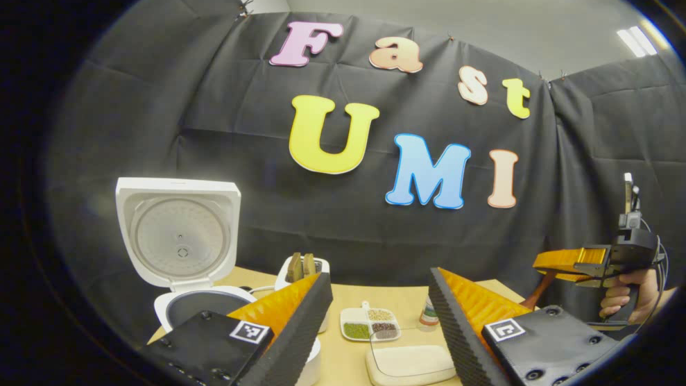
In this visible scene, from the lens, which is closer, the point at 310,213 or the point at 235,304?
the point at 235,304

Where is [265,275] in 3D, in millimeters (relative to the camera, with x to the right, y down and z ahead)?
(-340, 396, 847)

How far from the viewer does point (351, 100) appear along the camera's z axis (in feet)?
2.763

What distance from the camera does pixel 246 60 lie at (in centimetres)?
79.6

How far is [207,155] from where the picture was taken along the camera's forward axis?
81.5 cm

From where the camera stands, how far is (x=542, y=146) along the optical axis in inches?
32.09

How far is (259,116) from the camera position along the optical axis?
829 millimetres

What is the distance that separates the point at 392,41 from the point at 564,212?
130.9 cm

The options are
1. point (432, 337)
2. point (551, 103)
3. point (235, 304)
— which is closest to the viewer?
point (235, 304)

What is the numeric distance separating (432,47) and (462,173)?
0.741 metres

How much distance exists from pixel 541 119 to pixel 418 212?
3.220 feet

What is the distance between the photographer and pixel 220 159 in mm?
826

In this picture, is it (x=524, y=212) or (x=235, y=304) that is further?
(x=524, y=212)

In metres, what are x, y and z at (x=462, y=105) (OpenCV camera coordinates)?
(0.543, -0.456, 0.837)

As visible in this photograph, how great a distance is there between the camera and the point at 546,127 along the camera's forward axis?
0.791 meters

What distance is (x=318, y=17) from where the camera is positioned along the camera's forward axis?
0.794 meters

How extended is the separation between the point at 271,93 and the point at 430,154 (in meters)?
0.744

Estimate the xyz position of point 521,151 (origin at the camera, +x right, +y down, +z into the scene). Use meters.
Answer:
(0.910, -0.229, 0.844)

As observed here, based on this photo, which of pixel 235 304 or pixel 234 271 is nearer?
pixel 235 304

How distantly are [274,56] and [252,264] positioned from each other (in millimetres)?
1060

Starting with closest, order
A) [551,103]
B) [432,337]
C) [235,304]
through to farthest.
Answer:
[235,304] < [432,337] < [551,103]

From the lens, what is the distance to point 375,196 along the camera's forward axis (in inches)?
34.51

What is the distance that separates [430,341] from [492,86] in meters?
1.279
